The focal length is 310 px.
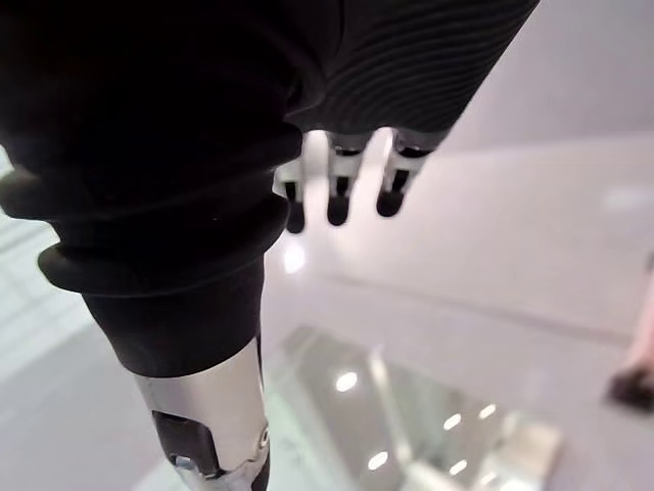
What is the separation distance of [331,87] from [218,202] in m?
0.043

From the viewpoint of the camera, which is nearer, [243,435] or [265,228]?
[265,228]

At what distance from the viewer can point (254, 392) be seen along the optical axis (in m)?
0.099

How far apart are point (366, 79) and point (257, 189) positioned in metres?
0.040

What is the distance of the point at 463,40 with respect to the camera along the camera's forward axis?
68 mm

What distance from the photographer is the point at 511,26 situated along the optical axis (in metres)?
0.069

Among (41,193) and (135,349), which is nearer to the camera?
(41,193)

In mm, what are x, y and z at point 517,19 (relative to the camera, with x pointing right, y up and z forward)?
(46, 55, 72)

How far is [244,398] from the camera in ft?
0.302

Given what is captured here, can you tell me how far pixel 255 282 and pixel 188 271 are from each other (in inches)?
0.89

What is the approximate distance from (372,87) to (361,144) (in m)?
0.044

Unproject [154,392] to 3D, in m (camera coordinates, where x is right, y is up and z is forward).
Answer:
(-0.043, -0.036, 0.081)

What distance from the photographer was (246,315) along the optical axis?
82mm

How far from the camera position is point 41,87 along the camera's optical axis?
0.043 metres

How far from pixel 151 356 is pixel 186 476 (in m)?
0.053

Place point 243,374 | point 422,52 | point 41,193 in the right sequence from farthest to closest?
1. point 243,374
2. point 422,52
3. point 41,193

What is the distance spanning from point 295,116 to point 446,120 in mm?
50

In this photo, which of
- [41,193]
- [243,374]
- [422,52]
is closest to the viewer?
[41,193]

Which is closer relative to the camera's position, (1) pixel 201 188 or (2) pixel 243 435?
(1) pixel 201 188

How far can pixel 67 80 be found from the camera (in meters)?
0.043

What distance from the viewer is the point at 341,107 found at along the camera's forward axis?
0.283 ft

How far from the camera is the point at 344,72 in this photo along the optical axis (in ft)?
0.242

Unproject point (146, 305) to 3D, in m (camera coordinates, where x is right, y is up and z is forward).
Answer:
(-0.039, -0.011, 0.069)
